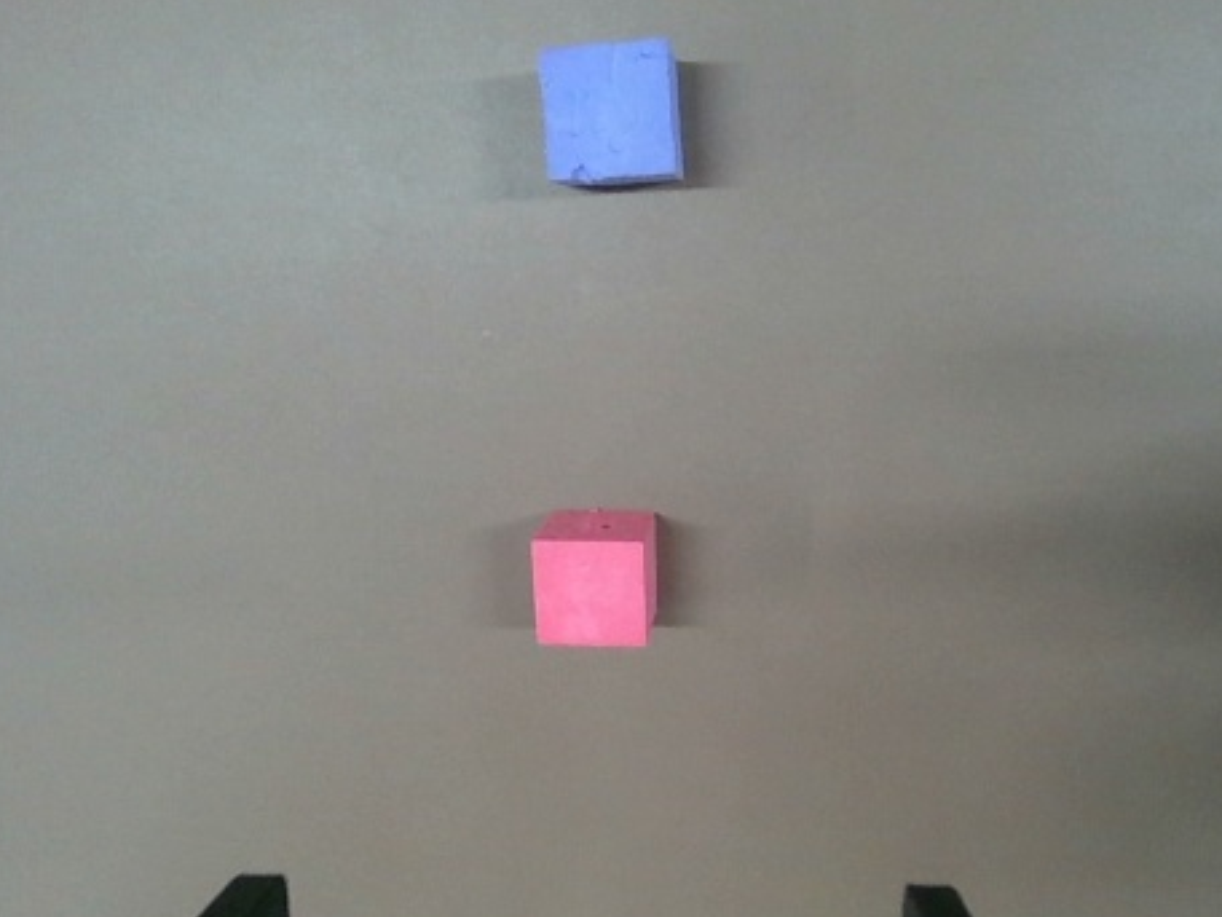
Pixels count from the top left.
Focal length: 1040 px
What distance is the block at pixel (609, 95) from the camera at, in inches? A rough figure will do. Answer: 19 in
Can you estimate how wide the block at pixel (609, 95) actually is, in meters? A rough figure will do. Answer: 0.06 m
